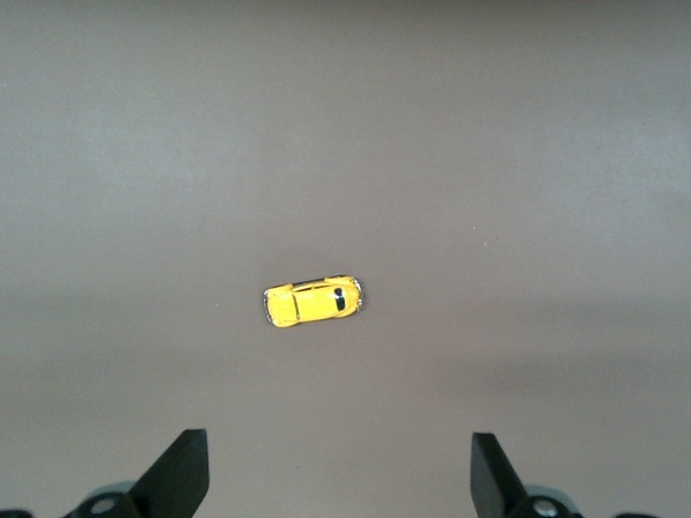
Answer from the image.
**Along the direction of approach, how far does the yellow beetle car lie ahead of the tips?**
33.4 centimetres

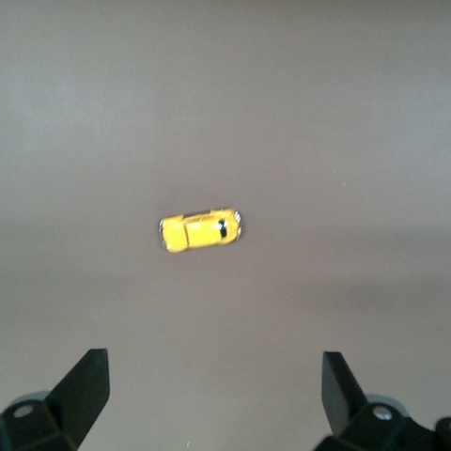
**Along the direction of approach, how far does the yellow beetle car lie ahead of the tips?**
32.5 centimetres

